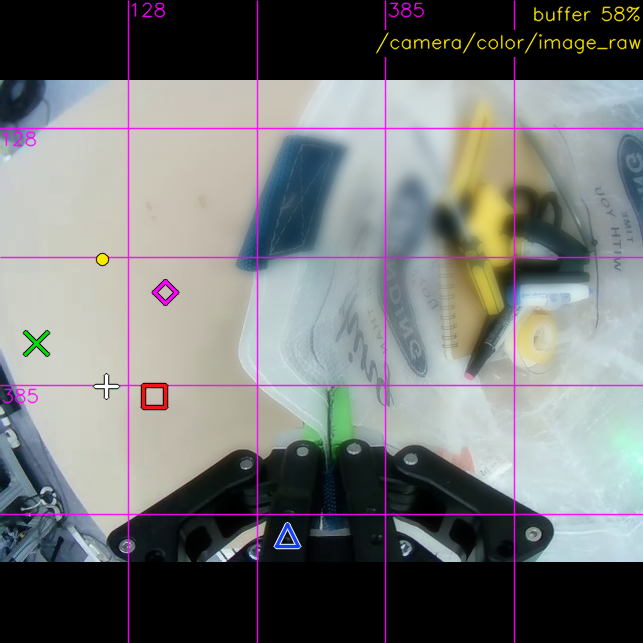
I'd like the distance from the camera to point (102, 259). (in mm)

Depth: 340 mm.

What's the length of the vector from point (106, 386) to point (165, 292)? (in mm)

About 142 mm.

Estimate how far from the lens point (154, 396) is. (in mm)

Depth: 371 mm.

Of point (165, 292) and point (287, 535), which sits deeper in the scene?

Point (165, 292), by depth.

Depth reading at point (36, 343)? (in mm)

Around 363 mm.

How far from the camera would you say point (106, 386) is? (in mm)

371 mm or so.

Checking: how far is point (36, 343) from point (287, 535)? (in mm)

Roughly 458 mm.

